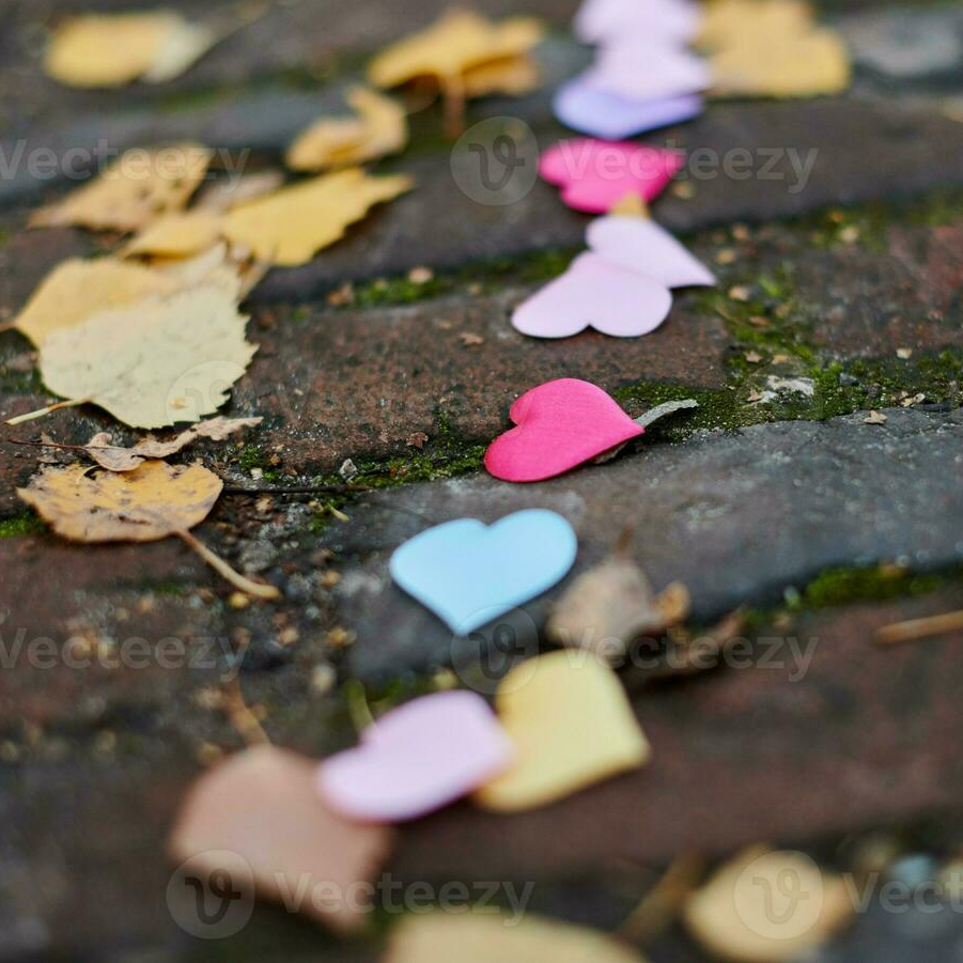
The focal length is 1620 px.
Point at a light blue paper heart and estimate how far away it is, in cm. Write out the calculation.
Location: (484, 564)
Edges: (399, 585), (578, 542)
Size in the image = sqrt((578 - 399)^2 + (585 - 542)^2) = 184 px
Real size ≈ 3.6 cm
Depth = focal length * real size / size in the image = 1620 * 3.6 / 184 = 31.7 cm
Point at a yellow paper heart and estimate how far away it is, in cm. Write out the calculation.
Location: (562, 731)
Edges: (501, 809), (608, 669)
Size in the image = sqrt((608 - 501)^2 + (809 - 669)^2) = 176 px
Real size ≈ 3.1 cm
Depth = focal length * real size / size in the image = 1620 * 3.1 / 176 = 28.5 cm
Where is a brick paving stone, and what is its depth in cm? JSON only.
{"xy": [826, 752], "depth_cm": 28.4}
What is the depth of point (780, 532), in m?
0.320
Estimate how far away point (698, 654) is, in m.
0.301
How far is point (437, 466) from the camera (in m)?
0.348
